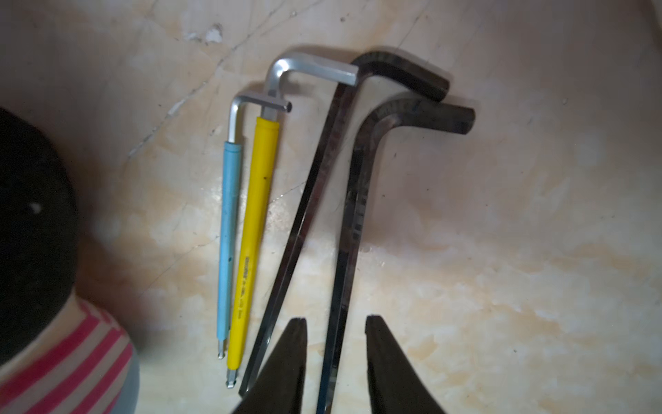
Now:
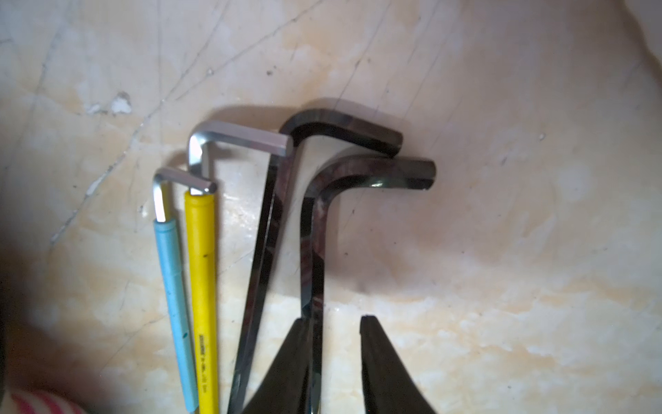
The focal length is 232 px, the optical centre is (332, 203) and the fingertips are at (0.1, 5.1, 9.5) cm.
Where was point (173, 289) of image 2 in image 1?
[229, 209]
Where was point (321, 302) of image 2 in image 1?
[358, 237]
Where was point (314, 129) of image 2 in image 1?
[376, 68]
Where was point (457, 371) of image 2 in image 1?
[469, 328]
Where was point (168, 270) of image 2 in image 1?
[228, 189]
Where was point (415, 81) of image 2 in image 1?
[463, 38]
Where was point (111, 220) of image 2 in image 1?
[184, 140]
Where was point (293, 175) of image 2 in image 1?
[349, 115]
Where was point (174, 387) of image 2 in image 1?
[208, 316]
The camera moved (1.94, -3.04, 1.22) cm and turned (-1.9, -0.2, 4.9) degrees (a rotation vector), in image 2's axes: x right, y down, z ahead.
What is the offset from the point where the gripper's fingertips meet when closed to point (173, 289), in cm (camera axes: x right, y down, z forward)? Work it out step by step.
In image 1: (229, 209)
Lens distortion: small
Without the rotation = (229, 209) rotated by (1.9, 0.2, -4.9) degrees = (231, 210)
Shift in y = 210 - 289 = -79 px
Pixels from centre = 210 - 203 = 7 px
Depth = (focal length * move down - pixels from centre * move ahead) / shift = (232 * (-3.04) - 7 * 1.22) / (-79) = (-705.28 - 8.54) / (-79) = -713.82 / (-79) = 9.0 cm
Right of the camera: about -6.2 cm
Down from the camera: about 3.1 cm
From the fingertips = (right, down, depth) - fingertips = (-6.2, 3.1, 9.0) - (0.1, 5.1, 9.5) = (-6.3, -2.0, -0.5) cm
Between the fingers? no
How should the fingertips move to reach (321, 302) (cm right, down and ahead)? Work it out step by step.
In image 1: (358, 237)
Lens distortion: small
Without the rotation = (358, 237) rotated by (1.9, 0.2, -4.9) degrees = (361, 227)
Shift in y = 227 - 302 = -75 px
Pixels from centre = 227 - 203 = 24 px
Depth = (focal length * move down - pixels from centre * move ahead) / shift = (232 * (-3.04) - 24 * 1.22) / (-75) = (-705.28 - 29.28) / (-75) = -734.56 / (-75) = 9.8 cm
Right of the camera: about -0.5 cm
Down from the camera: about 3.9 cm
From the fingertips = (right, down, depth) - fingertips = (-0.5, 3.9, 9.8) - (0.1, 5.1, 9.5) = (-0.6, -1.2, 0.3) cm
Between the fingers? maybe
